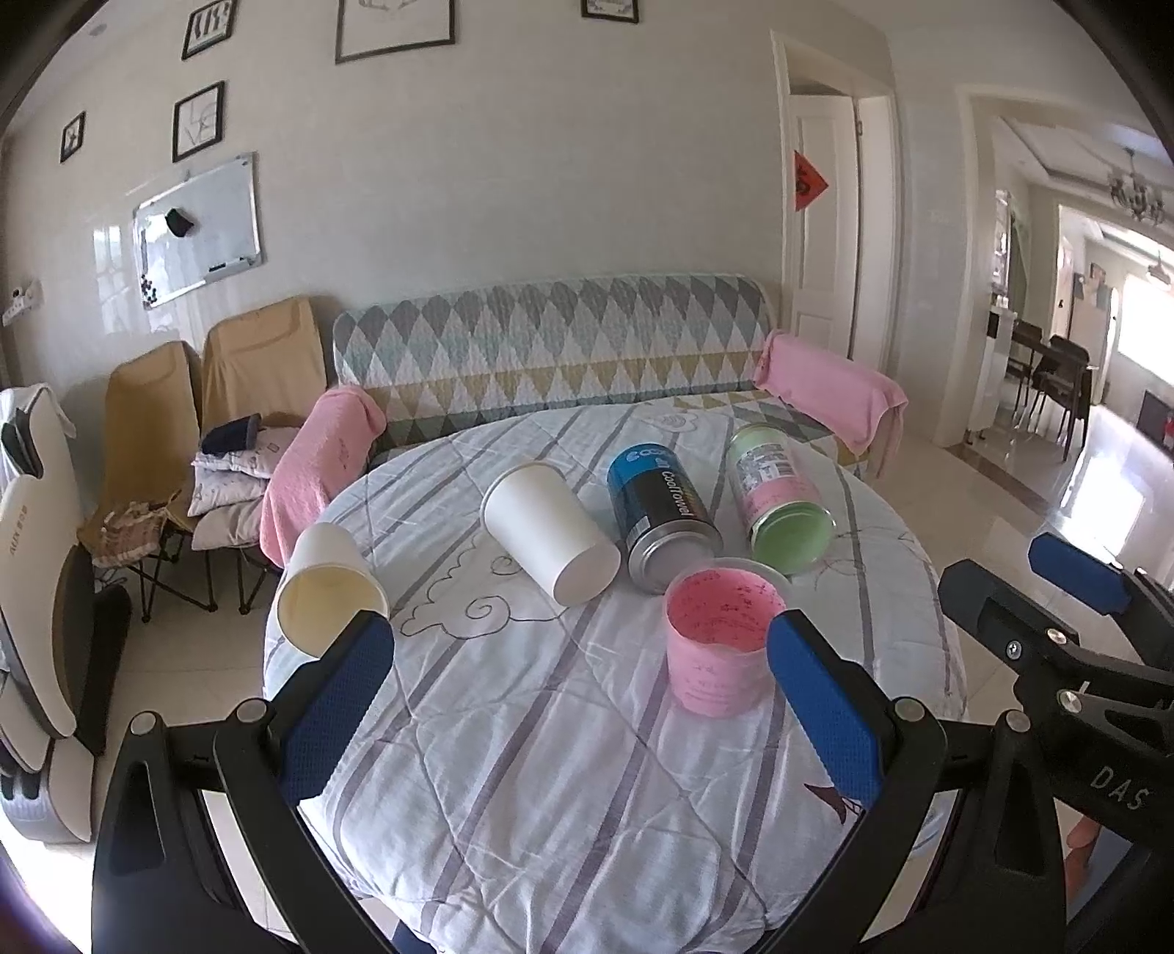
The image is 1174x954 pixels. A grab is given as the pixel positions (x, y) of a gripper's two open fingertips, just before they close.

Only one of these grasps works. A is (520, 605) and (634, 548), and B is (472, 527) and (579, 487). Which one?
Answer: B

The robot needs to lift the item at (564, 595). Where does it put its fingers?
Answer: [[497, 558], [597, 517]]

